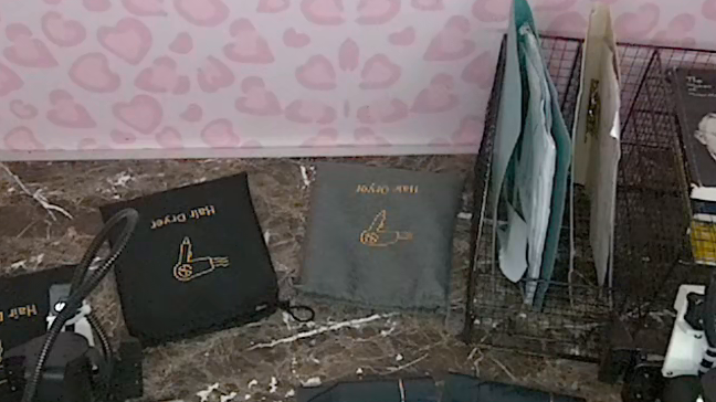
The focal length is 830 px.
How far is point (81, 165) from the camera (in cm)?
123.9
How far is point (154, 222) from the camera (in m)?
1.135
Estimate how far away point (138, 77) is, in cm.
117.0
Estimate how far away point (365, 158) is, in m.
1.238
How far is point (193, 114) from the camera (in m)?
1.223
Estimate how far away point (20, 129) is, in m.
1.244
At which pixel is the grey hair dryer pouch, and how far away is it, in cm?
(374, 234), 113.5 cm
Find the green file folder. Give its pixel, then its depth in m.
(534, 215), 0.921 m
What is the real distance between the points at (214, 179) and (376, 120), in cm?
25.8
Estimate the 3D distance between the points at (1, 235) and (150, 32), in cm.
34.8
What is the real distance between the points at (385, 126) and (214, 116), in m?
0.255
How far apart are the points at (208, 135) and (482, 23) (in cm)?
43.7
